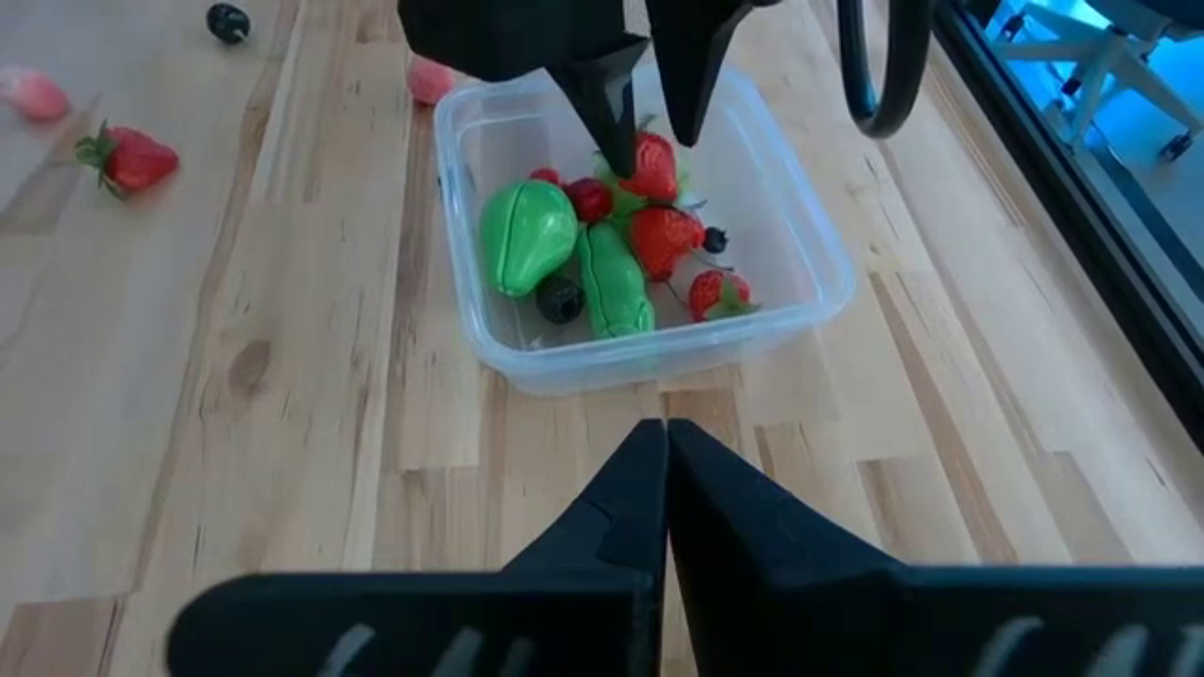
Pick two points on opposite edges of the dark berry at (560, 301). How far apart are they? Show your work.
Actual size ≈ 2.5 cm
Edges: (541, 282), (576, 316)
Apparent size = √((576 - 541)² + (316 - 282)²) = 49 px
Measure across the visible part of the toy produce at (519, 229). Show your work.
Actual size ≈ 4.9 cm
Edges: (492, 197), (554, 270)
Apparent size = √((554 - 492)² + (270 - 197)²) = 96 px
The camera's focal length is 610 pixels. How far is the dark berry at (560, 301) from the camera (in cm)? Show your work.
Distance from the camera = focal length × actual size / apparent size = 610 × 2.5 / 49 = 31.1 cm
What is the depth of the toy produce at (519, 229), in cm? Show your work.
Distance from the camera = focal length × actual size / apparent size = 610 × 4.9 / 96 = 31.1 cm
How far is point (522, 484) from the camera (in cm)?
27.9
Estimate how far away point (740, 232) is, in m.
0.348
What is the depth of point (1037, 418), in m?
0.321
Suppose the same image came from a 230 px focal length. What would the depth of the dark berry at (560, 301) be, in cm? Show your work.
Distance from the camera = focal length × actual size / apparent size = 230 × 2.5 / 49 = 11.7 cm
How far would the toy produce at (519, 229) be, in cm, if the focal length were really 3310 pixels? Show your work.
Distance from the camera = focal length × actual size / apparent size = 3310 × 4.9 / 96 = 168.9 cm
